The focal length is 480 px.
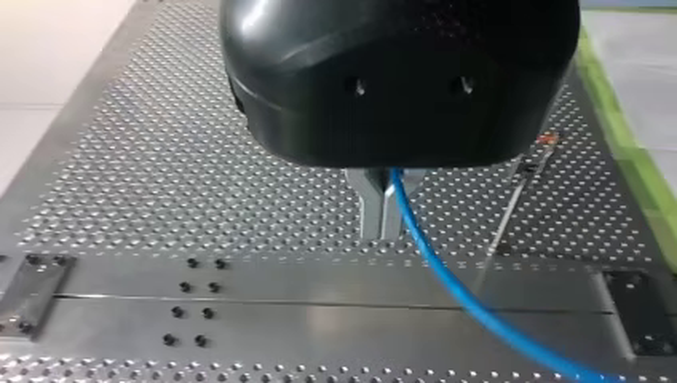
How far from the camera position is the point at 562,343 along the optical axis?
1.568 ft

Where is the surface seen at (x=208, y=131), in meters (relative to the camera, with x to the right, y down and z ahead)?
(-0.191, -0.106, 0.685)

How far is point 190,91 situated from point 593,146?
0.594m

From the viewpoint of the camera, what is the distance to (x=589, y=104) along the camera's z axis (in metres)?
0.746

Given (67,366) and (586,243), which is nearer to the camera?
(67,366)

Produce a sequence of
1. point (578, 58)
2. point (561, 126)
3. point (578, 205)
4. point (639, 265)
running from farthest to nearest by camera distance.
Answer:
point (578, 58) → point (561, 126) → point (578, 205) → point (639, 265)

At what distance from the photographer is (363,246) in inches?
21.73

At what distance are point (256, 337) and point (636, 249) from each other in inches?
17.15

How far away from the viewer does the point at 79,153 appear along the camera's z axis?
0.645m

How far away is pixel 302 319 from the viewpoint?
1.599ft

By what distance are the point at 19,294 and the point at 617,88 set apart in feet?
2.837

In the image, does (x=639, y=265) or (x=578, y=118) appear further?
(x=578, y=118)

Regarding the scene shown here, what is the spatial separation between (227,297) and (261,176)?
18.2 centimetres

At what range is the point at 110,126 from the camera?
0.685 m

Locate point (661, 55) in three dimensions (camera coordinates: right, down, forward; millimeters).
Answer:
(567, -270, 865)

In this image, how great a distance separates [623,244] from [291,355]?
0.399 meters

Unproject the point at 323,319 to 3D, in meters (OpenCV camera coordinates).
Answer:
(-0.021, 0.114, 0.488)

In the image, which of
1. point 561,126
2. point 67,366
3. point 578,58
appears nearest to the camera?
point 67,366

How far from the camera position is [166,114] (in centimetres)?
70.9

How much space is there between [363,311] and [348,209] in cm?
14.2

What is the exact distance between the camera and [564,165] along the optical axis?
65.1cm

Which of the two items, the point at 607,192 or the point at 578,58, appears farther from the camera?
the point at 578,58

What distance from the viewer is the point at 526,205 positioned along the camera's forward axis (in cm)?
60.2
